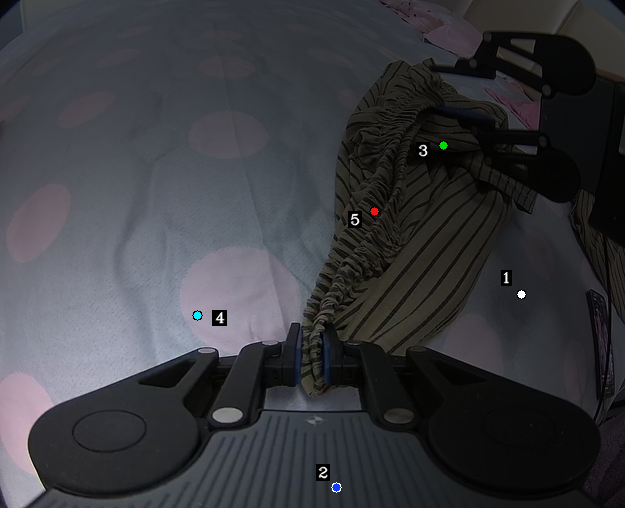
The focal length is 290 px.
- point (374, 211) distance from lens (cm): 17.4
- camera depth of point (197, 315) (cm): 13.9
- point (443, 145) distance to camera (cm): 19.7
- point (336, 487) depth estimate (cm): 4.1
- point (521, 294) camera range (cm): 21.6
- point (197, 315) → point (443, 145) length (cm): 20.8
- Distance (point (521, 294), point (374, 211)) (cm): 16.8
